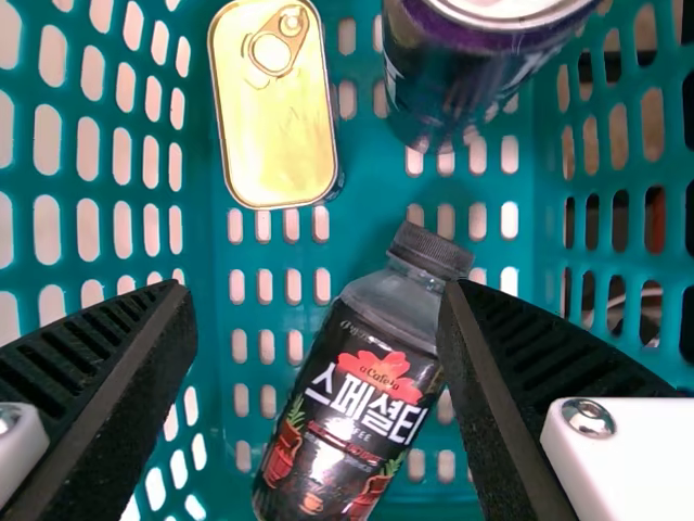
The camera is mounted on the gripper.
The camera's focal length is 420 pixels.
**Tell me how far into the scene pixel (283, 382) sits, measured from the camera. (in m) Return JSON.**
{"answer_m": 0.264}

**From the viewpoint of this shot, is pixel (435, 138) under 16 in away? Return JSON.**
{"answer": true}

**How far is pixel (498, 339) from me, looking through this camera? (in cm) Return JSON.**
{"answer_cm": 9.3}

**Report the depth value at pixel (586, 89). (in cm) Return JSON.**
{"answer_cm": 18.7}

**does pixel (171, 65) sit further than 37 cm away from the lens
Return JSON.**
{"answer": false}

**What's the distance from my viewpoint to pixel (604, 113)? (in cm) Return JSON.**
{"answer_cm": 17.5}

